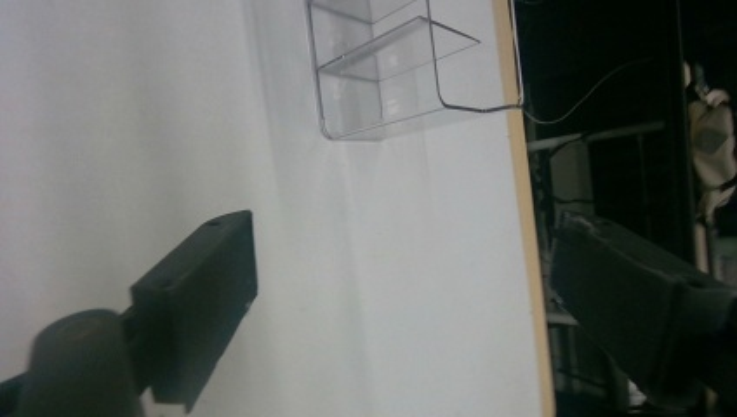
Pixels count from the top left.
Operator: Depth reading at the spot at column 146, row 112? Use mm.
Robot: 162 millimetres
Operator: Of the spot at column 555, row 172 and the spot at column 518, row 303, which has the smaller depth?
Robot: the spot at column 518, row 303
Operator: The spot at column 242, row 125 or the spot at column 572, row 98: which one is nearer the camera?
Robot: the spot at column 242, row 125
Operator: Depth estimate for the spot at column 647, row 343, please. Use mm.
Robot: 65 millimetres
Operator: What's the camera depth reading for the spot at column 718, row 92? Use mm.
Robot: 1165 millimetres
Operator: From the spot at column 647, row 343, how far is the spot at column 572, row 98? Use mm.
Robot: 1628 millimetres
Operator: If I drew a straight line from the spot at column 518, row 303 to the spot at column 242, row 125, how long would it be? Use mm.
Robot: 333 millimetres
